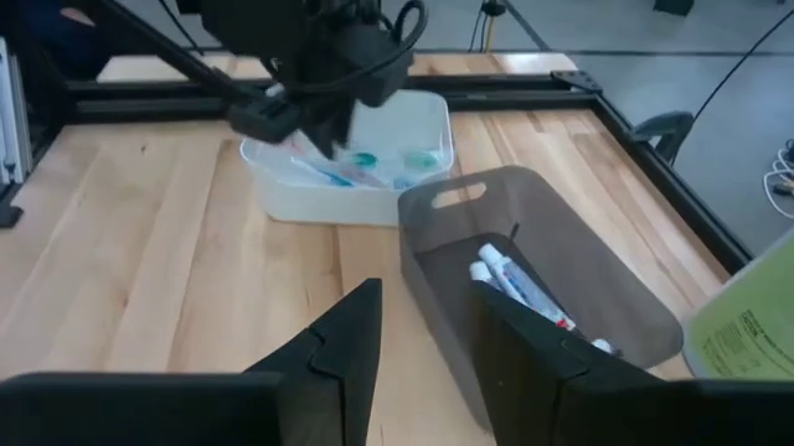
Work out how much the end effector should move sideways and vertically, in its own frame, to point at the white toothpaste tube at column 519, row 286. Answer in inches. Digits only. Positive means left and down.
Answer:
(-3.9, 4.7)
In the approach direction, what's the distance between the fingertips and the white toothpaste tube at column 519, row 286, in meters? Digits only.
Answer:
0.216
